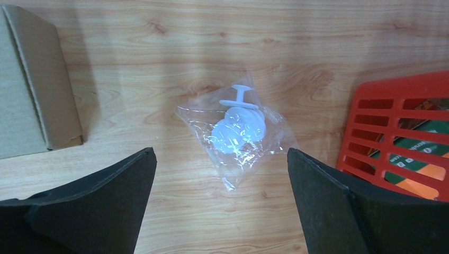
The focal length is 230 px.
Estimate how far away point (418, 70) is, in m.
0.253
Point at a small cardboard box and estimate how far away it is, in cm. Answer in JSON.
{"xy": [39, 121], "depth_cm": 14.6}
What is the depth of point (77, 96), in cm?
19.3
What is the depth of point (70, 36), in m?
0.184
